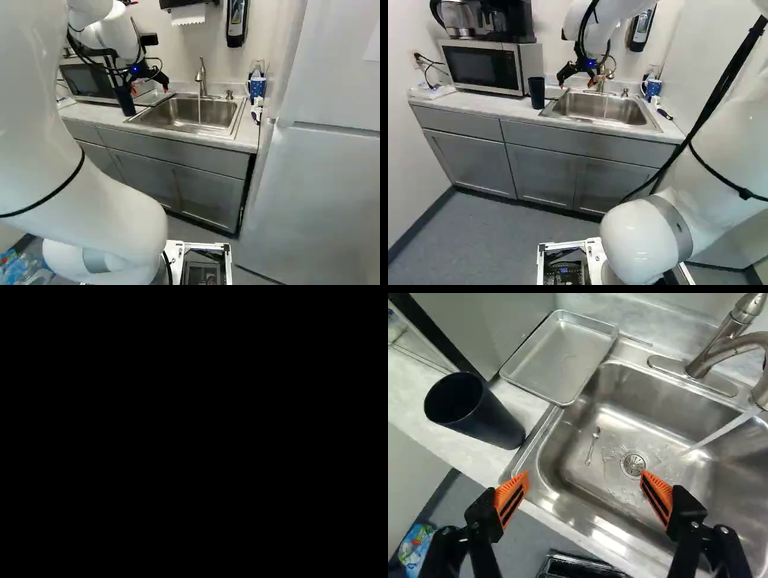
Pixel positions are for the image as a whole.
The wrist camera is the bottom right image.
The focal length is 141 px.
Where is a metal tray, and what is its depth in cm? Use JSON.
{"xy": [559, 357], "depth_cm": 42.7}
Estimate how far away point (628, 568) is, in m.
0.264
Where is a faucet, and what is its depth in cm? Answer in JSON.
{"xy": [726, 346], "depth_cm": 27.2}
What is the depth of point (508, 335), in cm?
36.1
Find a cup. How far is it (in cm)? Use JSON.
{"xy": [477, 412], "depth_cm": 19.2}
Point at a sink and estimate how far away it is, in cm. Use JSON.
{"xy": [625, 424], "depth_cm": 57.3}
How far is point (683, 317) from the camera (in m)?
0.363
